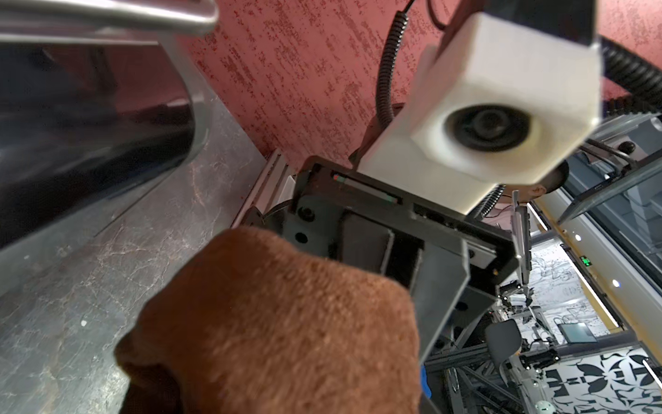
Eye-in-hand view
1. Point [449, 64] is less than 2.1in from camera, true? Answer yes or no.
No.
2. Point [279, 68] is less than 40in from camera, true? Answer yes or no.
Yes.
3. Point [106, 332] is less than 8in from camera, true? Answer yes or no.
No.
